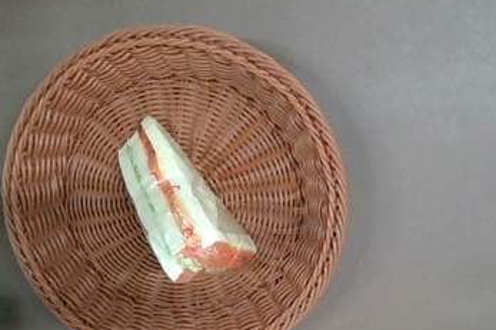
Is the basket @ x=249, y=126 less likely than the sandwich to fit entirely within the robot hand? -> Yes
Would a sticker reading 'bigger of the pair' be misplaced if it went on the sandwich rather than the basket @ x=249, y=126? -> Yes
